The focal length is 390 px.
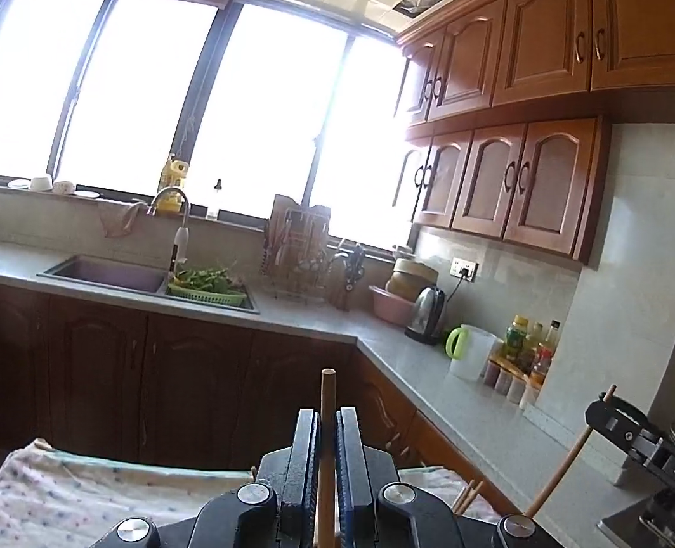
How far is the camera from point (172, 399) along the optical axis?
1.201 metres

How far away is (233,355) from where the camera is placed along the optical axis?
1241 mm

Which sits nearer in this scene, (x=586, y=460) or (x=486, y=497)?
(x=486, y=497)

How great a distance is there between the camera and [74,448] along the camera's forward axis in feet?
3.590

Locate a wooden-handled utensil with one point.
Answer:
(325,512)

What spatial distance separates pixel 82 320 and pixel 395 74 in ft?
6.207

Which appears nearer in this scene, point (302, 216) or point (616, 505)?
point (616, 505)

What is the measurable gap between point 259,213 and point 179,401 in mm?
1018

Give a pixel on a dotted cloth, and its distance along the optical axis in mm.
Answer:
(75, 530), 310 mm

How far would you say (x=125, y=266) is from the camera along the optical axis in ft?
4.797

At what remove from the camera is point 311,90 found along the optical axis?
189.9 cm

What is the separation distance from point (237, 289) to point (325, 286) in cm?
39.1

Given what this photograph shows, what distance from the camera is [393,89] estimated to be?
1876mm

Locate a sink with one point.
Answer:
[112,275]

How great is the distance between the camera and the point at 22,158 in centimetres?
144.7

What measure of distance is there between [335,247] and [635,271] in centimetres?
118.4

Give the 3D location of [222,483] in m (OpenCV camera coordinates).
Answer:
(-0.167, 0.300, 0.491)

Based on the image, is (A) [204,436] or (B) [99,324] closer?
(B) [99,324]

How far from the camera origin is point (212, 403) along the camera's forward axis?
125.0 cm

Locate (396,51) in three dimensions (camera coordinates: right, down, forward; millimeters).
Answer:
(339, -1275, 1957)
